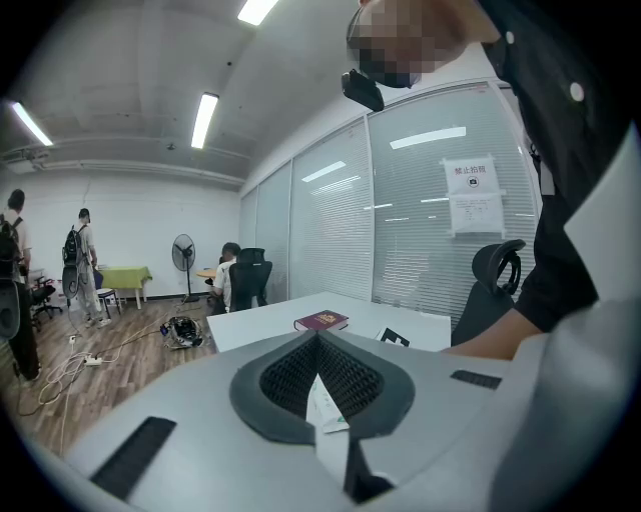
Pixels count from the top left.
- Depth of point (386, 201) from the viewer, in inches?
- 40.0in
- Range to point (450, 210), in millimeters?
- 721mm
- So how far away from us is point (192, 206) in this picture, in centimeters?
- 277.2cm
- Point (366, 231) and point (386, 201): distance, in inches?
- 10.7in
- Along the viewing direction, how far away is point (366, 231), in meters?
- 1.139m
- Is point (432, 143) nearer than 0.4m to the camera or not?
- No
